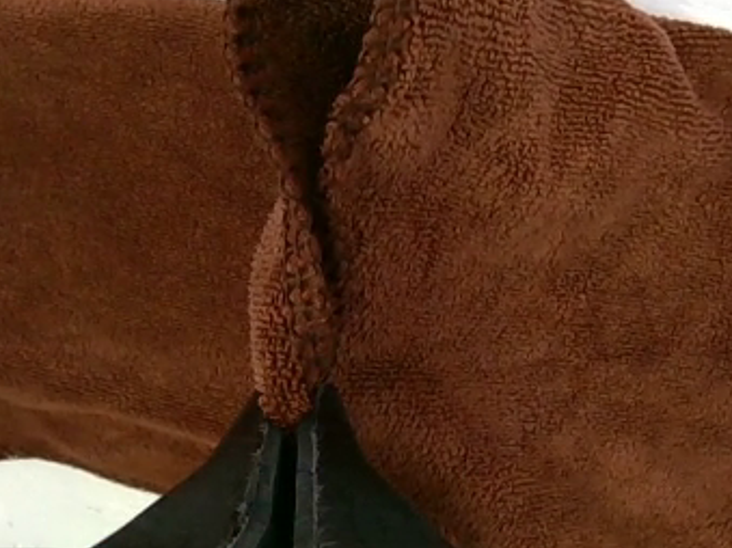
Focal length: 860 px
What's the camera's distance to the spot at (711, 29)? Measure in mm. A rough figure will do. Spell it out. One hundred ninety-one millimetres
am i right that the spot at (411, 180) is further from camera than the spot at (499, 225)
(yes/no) No
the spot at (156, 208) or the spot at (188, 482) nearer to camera The spot at (188, 482)
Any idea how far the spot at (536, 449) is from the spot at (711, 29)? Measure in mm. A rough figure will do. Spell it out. One hundred four millimetres
